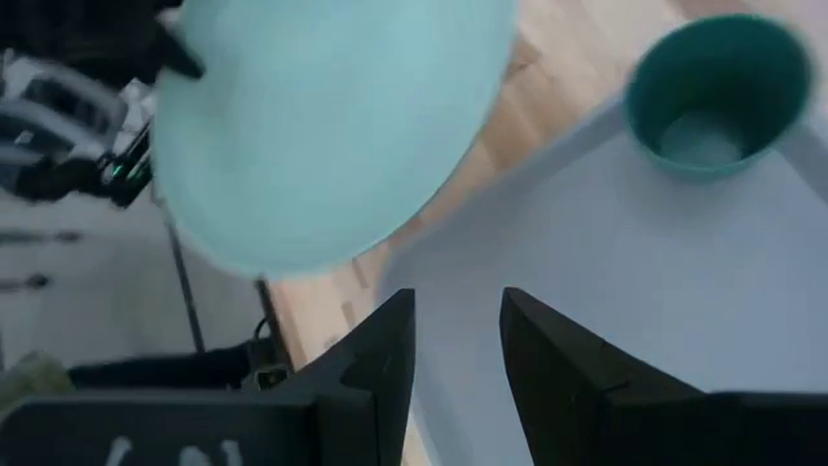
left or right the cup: right
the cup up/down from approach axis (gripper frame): up by 5.4 cm
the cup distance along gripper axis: 17.8 cm
